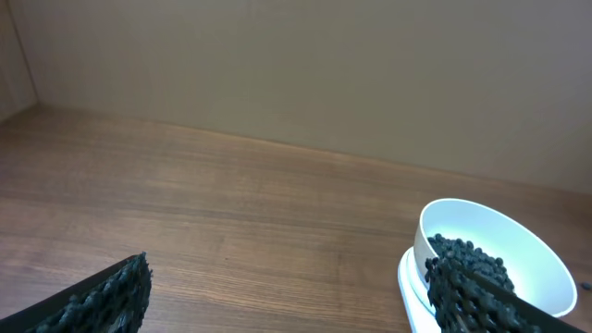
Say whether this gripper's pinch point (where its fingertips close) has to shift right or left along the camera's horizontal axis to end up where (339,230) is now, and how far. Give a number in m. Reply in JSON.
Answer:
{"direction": "right", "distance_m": 0.067}

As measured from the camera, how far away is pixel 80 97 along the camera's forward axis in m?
0.61

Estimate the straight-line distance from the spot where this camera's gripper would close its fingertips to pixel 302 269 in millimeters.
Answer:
316

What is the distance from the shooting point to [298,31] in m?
0.53

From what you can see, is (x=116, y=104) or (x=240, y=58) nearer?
(x=240, y=58)

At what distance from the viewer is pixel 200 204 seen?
0.46 metres

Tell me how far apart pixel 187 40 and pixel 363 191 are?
1.397ft

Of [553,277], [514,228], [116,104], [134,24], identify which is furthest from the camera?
[116,104]

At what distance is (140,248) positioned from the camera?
1.237 ft

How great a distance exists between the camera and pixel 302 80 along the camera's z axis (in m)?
0.58

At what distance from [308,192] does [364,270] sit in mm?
170

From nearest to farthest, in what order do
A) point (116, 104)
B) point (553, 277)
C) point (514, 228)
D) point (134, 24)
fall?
1. point (553, 277)
2. point (514, 228)
3. point (134, 24)
4. point (116, 104)

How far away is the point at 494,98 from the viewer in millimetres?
583

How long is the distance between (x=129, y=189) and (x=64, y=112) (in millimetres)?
299

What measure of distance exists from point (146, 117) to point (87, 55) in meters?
0.15

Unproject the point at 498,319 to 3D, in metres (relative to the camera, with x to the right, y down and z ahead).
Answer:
(0.046, 0.035, 0.068)

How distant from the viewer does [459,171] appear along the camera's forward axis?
67.9cm

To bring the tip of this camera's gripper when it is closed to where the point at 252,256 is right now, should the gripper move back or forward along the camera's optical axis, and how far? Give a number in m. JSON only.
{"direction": "forward", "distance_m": 0.302}

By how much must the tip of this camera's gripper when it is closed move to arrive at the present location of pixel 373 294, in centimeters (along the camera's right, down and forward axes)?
(9.8, 12.9, 28.6)

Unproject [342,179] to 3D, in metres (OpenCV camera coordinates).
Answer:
(0.088, 0.024, 0.581)

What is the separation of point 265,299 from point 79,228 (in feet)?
0.85

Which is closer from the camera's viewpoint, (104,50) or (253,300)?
(253,300)

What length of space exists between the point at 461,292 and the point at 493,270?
0.36 metres

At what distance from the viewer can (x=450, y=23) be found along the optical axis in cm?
51.1

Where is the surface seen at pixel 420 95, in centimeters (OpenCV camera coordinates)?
(24.1, -14.0, 58.5)

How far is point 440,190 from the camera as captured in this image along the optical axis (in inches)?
24.03
